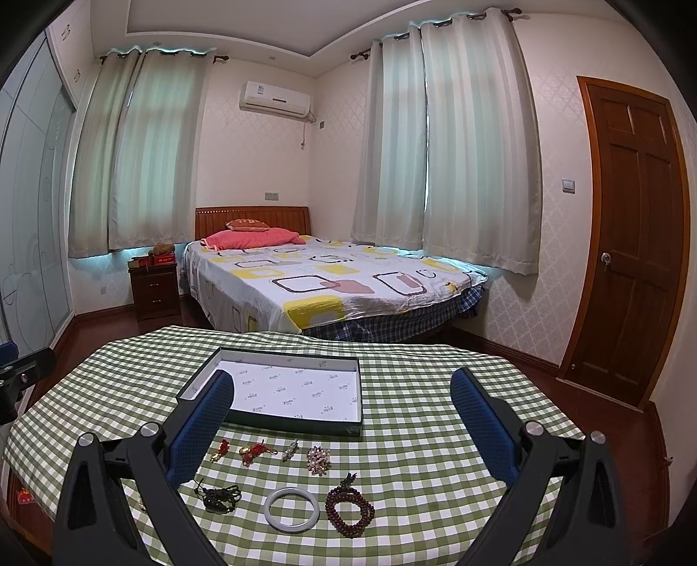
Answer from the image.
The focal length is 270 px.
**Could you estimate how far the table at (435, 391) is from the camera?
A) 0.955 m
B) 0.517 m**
B) 0.517 m

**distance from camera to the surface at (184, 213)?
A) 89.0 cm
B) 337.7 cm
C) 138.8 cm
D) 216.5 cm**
D) 216.5 cm

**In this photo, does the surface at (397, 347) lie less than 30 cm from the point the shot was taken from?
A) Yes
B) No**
B) No

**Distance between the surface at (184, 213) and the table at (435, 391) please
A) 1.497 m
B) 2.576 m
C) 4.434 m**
B) 2.576 m

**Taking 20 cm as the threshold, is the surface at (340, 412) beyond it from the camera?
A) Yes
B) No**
A) Yes

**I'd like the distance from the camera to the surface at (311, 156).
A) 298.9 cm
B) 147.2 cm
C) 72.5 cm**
A) 298.9 cm

